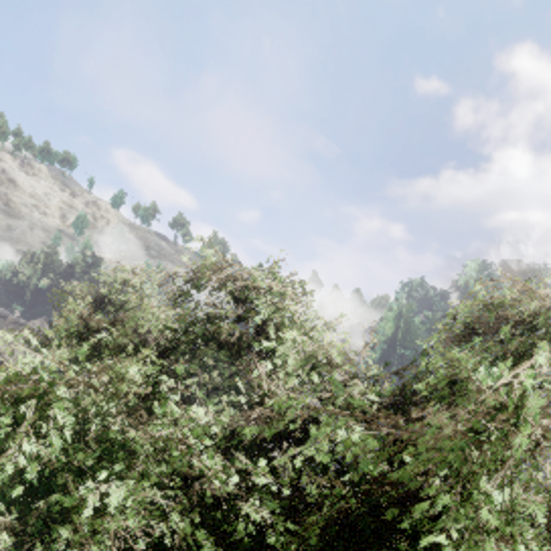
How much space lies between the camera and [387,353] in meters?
44.5

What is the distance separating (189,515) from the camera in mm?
4467

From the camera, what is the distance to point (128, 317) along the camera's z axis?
25.7 feet

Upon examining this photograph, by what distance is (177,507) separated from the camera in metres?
4.44

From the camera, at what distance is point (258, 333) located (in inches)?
287
